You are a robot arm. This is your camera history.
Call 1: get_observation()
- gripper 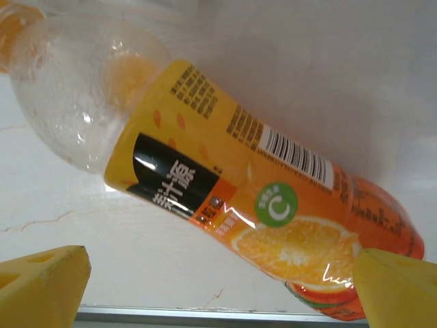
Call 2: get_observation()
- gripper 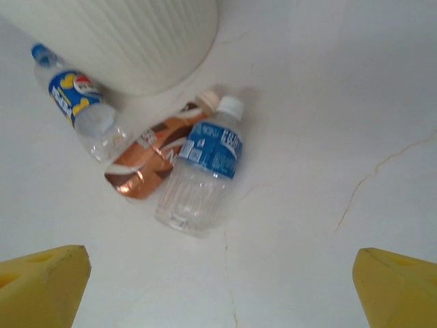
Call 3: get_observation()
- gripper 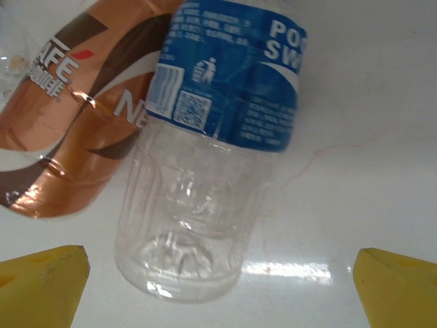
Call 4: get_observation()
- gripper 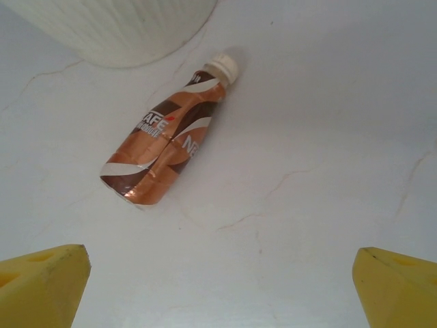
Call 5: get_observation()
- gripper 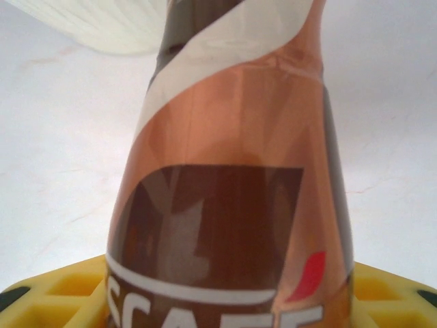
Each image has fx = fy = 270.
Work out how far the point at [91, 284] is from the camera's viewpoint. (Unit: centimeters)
About 7.2 cm
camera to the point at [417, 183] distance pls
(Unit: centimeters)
About 19.7 cm
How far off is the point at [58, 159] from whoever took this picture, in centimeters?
About 25.8 cm
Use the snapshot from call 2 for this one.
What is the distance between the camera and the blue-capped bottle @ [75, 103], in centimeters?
About 33.8 cm
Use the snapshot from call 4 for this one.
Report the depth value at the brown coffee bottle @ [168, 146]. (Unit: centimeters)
About 22.6 cm
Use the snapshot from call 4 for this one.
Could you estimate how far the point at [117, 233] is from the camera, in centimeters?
About 27.5 cm
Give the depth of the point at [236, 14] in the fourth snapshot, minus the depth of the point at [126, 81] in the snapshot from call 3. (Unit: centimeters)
17.7 cm
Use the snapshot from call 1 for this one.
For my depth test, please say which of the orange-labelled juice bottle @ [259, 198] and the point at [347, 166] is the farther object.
The point at [347, 166]
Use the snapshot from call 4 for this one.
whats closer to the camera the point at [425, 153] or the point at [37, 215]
The point at [425, 153]
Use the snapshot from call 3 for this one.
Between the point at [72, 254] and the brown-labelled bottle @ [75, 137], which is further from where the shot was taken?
The brown-labelled bottle @ [75, 137]
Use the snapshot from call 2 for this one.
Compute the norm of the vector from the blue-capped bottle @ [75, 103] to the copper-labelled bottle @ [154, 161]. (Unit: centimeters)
About 13.7 cm
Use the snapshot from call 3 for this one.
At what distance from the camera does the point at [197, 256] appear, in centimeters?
About 17.4 cm
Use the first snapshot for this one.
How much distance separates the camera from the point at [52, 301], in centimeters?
About 7.5 cm
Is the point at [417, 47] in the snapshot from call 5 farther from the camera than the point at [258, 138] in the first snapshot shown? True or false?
True
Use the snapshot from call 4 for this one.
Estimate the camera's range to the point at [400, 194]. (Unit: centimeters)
About 24.1 cm
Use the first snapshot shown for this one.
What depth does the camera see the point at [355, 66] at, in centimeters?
About 12.9 cm
